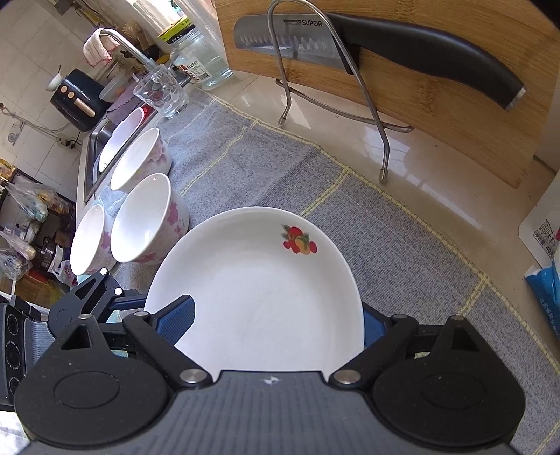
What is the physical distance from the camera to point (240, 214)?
0.166m

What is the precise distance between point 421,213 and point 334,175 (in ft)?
0.283

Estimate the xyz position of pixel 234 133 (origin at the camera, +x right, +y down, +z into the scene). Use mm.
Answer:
(-48, -140, 324)

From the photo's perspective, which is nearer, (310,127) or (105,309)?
(105,309)

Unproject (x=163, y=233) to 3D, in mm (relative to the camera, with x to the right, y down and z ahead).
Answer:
(-105, -5, 243)

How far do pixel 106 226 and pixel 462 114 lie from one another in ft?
1.310

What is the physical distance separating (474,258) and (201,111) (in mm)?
442

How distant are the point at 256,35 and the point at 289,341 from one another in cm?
28.0

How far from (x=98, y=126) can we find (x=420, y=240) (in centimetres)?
127.3

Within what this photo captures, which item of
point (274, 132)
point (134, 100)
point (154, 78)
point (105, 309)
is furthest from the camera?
point (134, 100)

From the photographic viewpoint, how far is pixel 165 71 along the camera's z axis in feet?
1.281

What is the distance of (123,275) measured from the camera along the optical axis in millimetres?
328

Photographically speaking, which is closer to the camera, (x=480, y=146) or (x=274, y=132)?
(x=480, y=146)

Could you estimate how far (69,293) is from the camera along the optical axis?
19.2cm

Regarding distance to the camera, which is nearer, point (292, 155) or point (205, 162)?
point (292, 155)

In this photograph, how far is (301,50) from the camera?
0.181m

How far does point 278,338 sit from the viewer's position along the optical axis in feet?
0.473

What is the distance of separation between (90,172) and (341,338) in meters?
0.849

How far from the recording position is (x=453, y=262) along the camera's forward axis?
0.496 feet

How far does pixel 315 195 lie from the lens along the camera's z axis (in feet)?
0.754

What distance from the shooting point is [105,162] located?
0.654 m

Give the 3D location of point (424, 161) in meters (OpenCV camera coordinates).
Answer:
(0.133, -0.067, 0.191)

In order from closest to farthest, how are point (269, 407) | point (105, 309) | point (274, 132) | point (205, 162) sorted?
point (269, 407)
point (105, 309)
point (274, 132)
point (205, 162)
